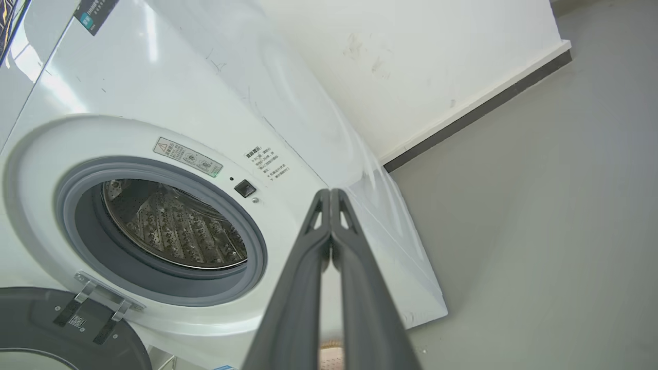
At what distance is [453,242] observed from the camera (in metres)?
0.65

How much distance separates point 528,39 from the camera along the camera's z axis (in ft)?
2.54

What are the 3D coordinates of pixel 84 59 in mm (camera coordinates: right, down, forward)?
(-250, -125, 248)

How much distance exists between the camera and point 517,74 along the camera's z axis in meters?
0.81

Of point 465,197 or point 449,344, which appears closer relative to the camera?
point 449,344

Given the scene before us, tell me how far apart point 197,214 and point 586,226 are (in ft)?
3.27

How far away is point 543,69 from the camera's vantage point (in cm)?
81.0

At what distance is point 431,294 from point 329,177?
1.063ft

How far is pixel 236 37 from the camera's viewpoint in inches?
13.80

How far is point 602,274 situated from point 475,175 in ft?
1.27

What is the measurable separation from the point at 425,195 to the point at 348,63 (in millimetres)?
502

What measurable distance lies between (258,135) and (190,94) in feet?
0.26

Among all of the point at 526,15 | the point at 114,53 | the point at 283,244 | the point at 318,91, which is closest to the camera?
the point at 114,53

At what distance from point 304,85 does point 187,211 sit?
1.838 feet

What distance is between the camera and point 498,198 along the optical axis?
2.136 feet

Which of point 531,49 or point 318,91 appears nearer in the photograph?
point 318,91

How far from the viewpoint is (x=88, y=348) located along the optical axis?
441mm

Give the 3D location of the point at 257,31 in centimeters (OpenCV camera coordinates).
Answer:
(-13.0, -27.5, 46.0)

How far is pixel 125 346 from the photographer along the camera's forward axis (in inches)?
18.88

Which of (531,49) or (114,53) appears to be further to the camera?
(531,49)

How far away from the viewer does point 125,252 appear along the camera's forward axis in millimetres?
506

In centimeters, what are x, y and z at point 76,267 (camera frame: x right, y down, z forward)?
(-47.7, 16.2, 45.9)

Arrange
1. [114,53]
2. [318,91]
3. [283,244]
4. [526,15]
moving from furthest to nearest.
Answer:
[526,15] → [318,91] → [283,244] → [114,53]
